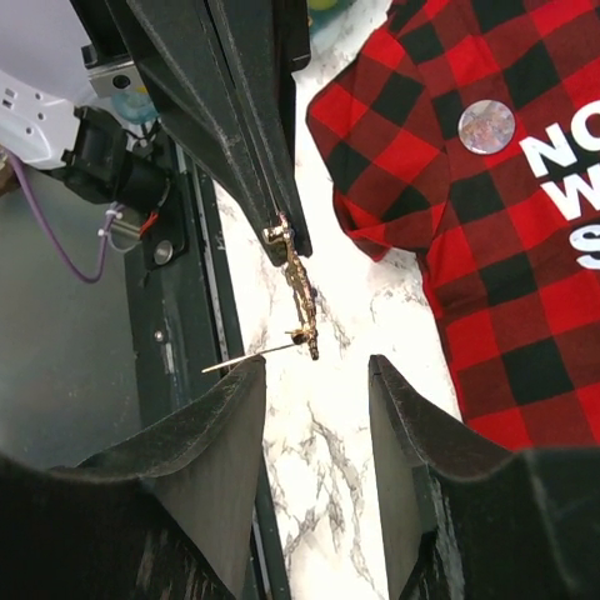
the garment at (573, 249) left or right of hand:
right
the garment along-axis offset from the fingertips (centimetres):
16.8
